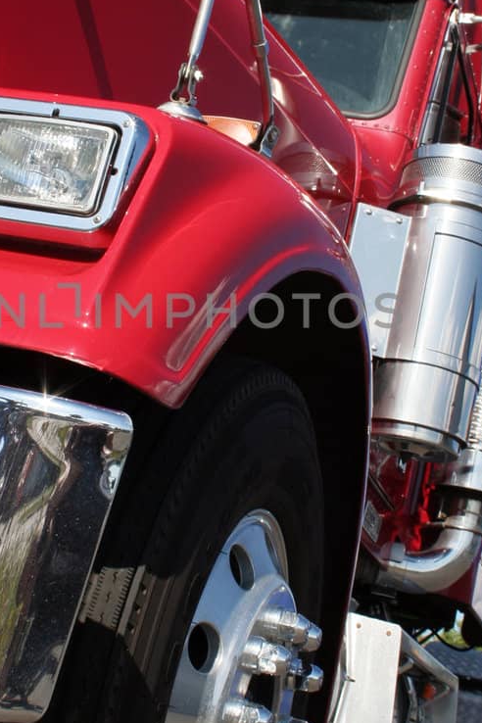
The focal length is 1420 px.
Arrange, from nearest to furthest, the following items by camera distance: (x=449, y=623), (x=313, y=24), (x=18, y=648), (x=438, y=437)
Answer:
(x=18, y=648), (x=438, y=437), (x=313, y=24), (x=449, y=623)

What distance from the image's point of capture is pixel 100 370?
1743mm

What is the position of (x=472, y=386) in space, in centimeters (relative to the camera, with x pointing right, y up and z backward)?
(59, -6, -364)

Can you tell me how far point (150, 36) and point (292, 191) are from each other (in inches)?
27.3

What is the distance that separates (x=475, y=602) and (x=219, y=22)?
277cm

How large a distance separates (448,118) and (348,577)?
72.1 inches

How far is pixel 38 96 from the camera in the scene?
1861 mm

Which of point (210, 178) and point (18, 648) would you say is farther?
point (210, 178)

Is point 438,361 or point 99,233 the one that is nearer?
point 99,233

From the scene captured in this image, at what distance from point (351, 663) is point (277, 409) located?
78 cm

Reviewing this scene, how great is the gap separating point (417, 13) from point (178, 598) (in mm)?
2627

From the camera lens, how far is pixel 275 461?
7.79 ft

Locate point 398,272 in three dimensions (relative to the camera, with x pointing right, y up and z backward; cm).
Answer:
(40, 23, -367)

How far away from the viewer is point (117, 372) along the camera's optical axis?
172 cm

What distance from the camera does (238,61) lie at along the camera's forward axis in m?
3.18

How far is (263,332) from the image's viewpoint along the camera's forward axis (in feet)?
8.02

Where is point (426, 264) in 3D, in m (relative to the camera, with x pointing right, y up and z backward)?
(0.47, 0.25, -3.64)

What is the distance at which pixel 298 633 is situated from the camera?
2396 mm

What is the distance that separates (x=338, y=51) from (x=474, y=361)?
1096 mm

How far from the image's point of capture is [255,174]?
2162 mm

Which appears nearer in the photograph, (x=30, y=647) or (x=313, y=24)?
(x=30, y=647)

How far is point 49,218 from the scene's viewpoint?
1781 mm

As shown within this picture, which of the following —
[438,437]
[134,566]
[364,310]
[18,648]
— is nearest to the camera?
[18,648]
